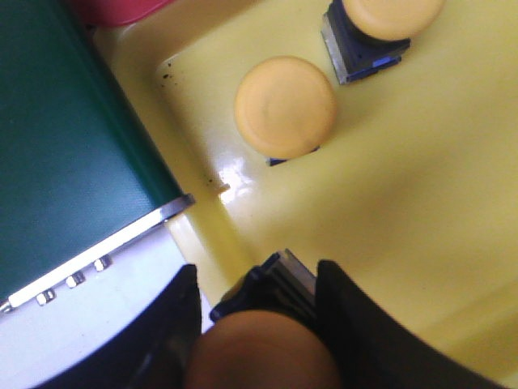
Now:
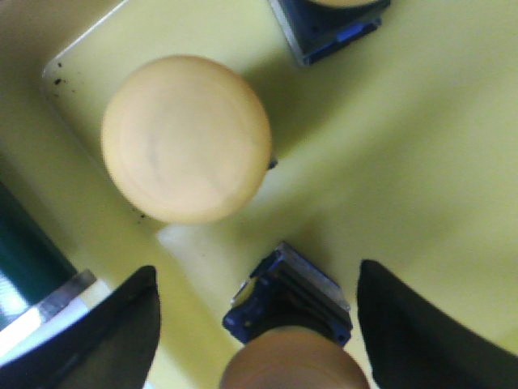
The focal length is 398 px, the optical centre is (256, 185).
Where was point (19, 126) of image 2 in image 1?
[143, 100]
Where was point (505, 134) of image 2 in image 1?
[482, 149]
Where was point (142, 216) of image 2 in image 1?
[210, 181]
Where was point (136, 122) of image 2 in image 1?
[258, 90]
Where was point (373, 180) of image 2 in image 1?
[385, 172]
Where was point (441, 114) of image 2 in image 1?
[437, 130]
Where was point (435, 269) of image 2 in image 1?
[425, 244]
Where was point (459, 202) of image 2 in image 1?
[446, 195]
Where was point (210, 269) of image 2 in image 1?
[256, 226]
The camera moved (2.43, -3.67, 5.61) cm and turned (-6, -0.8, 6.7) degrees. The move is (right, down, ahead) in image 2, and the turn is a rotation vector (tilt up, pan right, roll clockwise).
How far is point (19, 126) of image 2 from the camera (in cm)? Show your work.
Same point in image 1: (143, 100)
Lens distortion: small
With the camera's turn undone = (143, 100) rotated by (6, 0.8, -6.7) degrees = (134, 70)
Parallax in x = 134 − 19 = 115 px
Pixels from centre = 134 − 256 = -122 px
Depth = (focal length × move right − pixels from centre × move ahead) / parallax = (398 × 2.43 − (-122) × 5.61) / 115 = (967.14 − (-684.42)) / 115 = 1651.56 / 115 = 14.4 cm
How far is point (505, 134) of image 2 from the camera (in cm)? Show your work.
Same point in image 1: (482, 149)
Lens distortion: small
With the camera's turn undone = (482, 149) rotated by (6, 0.8, -6.7) degrees = (485, 79)
Parallax in y = 79 − 134 = -55 px
Pixels from centre = 79 − 185 = -106 px
Depth = (focal length × move down − pixels from centre × move ahead) / parallax = (398 × (-3.67) − (-106) × 5.61) / (-55) = (-1460.66 − (-594.66)) / (-55) = -866 / (-55) = 15.7 cm
